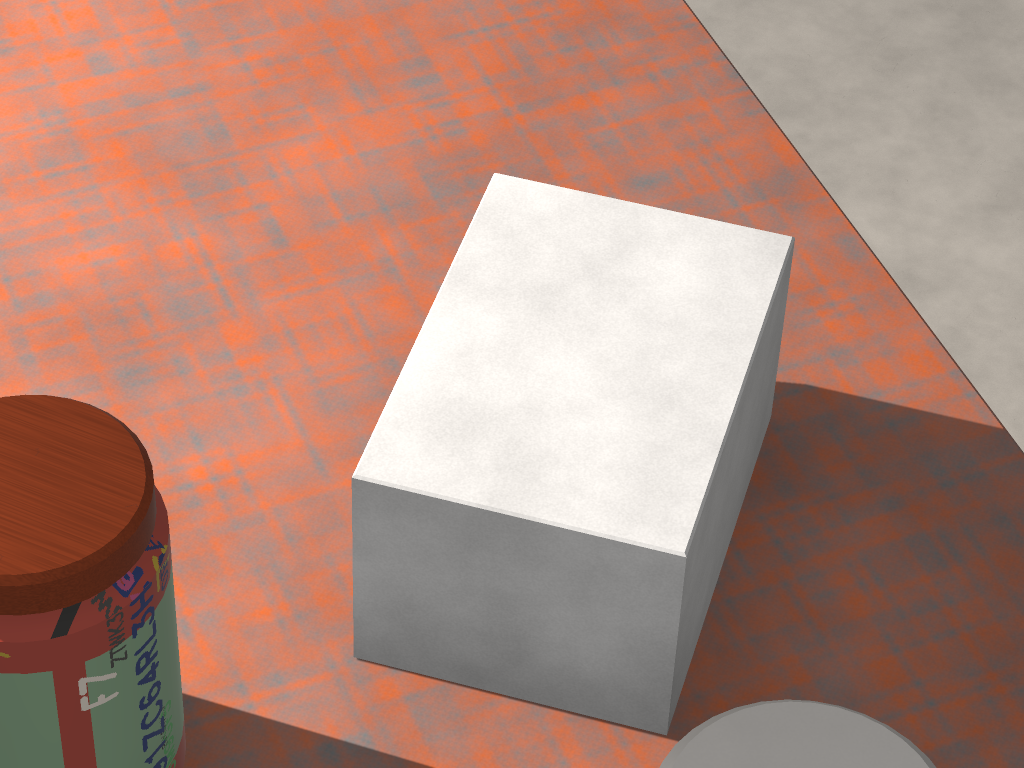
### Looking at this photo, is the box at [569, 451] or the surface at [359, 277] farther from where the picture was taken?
surface at [359, 277]

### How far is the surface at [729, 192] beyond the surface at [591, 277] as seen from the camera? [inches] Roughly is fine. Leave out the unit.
6

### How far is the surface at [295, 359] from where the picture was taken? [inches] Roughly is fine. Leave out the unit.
37

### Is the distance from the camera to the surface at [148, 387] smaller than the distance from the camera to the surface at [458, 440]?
No

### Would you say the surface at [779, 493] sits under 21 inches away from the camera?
No

